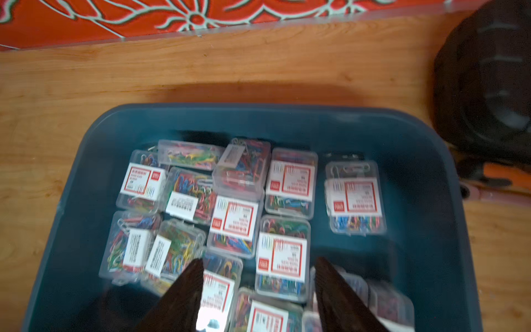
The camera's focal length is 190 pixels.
End effector frame, image vertical: up or down toward the black case located at (474,81)?
(A) up
(B) down
Answer: (A)
Q: lateral offset of the black case located at (474,81) from the end effector's fingertips.
(A) right 19.9 centimeters
(B) left 19.9 centimeters
Answer: (A)
Determine the axial distance between the fingertips and the black case located at (474,81).
(A) 26.2 centimeters
(B) 12.5 centimeters
Answer: (B)
